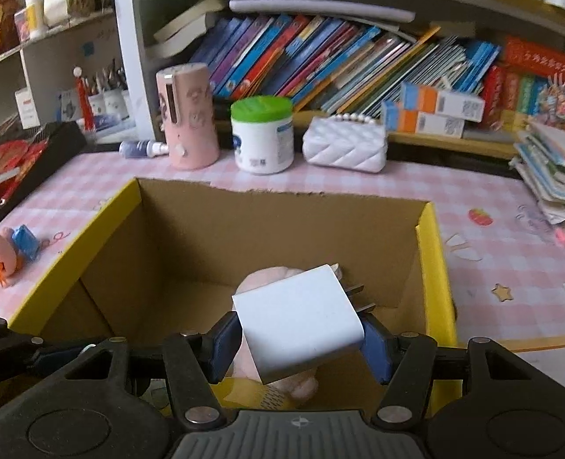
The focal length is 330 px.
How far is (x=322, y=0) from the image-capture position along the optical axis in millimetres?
485

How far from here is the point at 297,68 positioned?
546 mm

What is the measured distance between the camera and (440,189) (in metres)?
0.450

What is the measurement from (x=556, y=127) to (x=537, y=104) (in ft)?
0.361

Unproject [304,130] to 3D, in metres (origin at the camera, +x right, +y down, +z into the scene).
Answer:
(0.035, -0.161, 0.515)

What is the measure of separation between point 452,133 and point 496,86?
14.1 cm

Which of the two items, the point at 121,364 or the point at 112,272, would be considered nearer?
the point at 121,364

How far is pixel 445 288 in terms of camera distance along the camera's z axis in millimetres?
151

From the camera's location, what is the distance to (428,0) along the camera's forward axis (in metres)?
0.461

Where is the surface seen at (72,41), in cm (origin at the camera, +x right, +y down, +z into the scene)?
(-63.6, -56.6, 71.3)

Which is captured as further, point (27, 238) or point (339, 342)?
point (27, 238)

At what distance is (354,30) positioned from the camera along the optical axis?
0.480 meters

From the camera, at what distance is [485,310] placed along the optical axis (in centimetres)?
27.4

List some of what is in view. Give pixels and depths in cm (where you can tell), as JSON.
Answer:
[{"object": "white square plug adapter", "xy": [301, 328], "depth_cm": 12.2}, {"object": "yellow-rimmed cardboard box", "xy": [435, 257], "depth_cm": 17.5}, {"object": "pink plush toy", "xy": [261, 284]}]

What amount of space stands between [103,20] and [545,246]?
1.144 meters

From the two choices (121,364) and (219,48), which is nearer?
(121,364)

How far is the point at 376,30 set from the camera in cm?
47.1

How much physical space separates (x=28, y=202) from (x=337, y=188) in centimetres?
56.6
